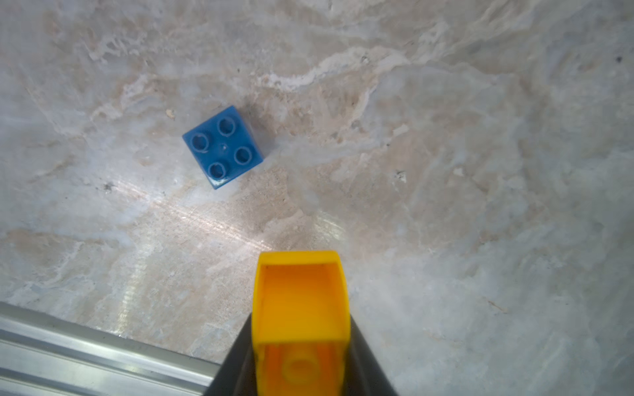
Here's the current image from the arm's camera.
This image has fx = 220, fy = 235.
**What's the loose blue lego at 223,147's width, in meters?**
0.032 m

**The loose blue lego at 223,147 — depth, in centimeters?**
12.0 cm

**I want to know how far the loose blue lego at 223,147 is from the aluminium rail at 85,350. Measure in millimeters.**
178 mm

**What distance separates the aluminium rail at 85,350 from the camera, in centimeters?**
16.1 cm

